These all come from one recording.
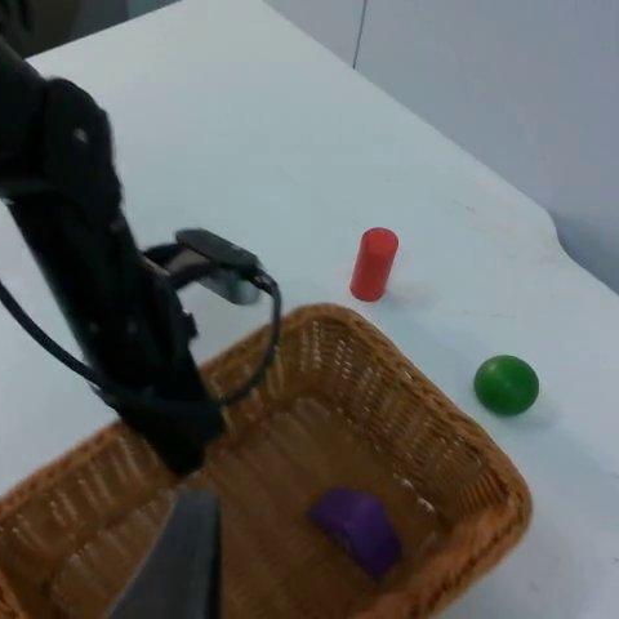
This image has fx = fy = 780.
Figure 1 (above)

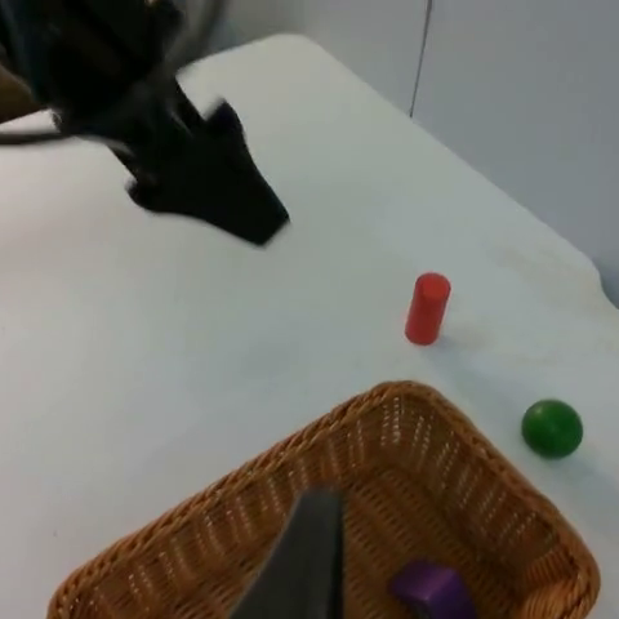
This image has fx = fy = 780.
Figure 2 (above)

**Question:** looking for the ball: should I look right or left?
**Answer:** right

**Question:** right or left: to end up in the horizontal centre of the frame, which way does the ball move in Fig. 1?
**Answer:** left

